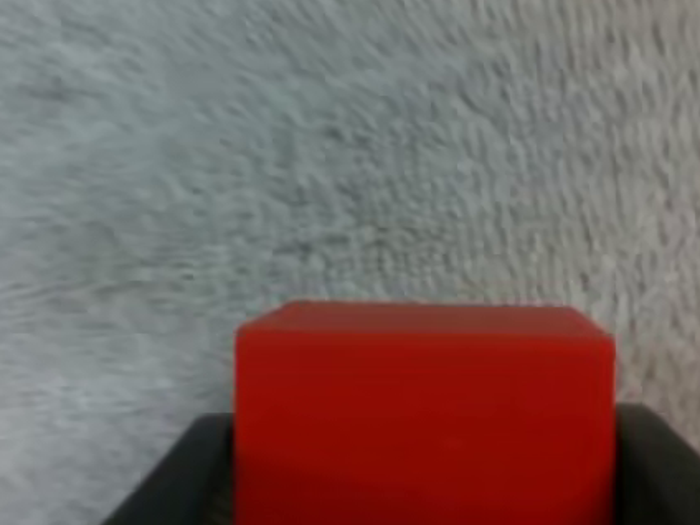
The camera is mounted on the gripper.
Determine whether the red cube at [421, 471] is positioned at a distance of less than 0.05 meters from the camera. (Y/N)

N.

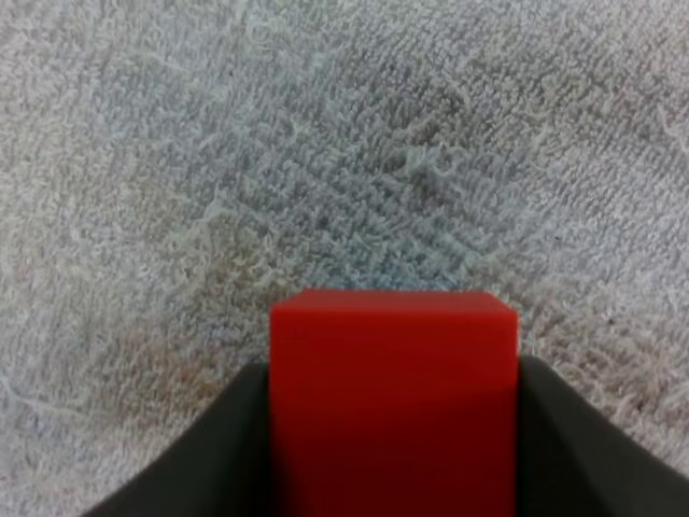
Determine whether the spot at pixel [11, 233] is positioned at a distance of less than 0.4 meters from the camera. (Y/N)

Y.

